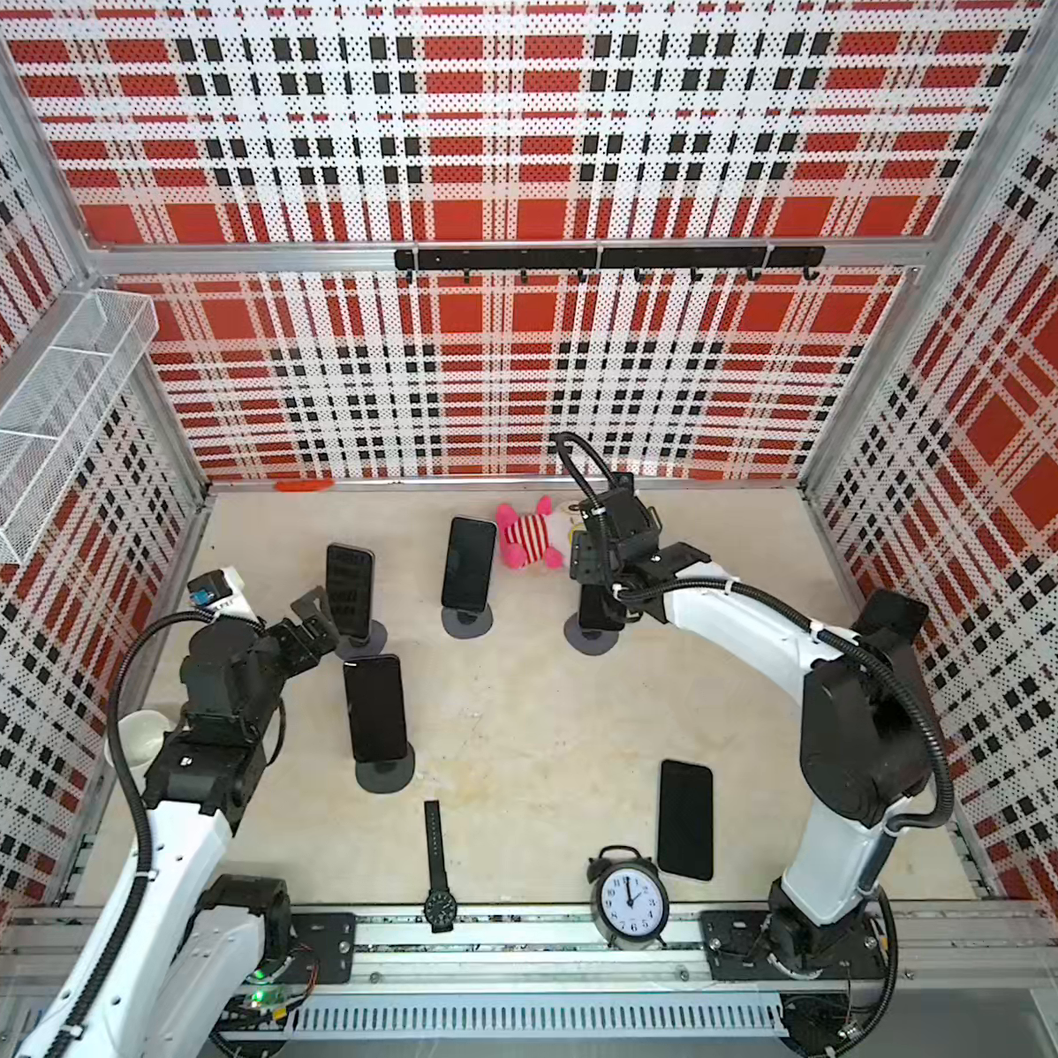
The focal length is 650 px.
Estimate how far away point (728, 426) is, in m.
1.196
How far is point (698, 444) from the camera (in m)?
1.231
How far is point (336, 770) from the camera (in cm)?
89.0
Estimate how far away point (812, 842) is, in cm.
59.6
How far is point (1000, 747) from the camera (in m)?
0.834
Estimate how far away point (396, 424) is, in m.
1.192
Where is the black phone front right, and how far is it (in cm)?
(684, 847), 81.4 cm
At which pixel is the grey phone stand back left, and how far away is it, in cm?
(374, 646), 101.3 cm
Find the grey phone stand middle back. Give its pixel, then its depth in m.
(458, 623), 1.038 m
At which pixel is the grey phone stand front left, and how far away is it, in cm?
(374, 774), 88.3 cm
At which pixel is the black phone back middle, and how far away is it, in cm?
(471, 548), 94.6 cm
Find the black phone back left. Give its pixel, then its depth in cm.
(351, 570), 92.4 cm
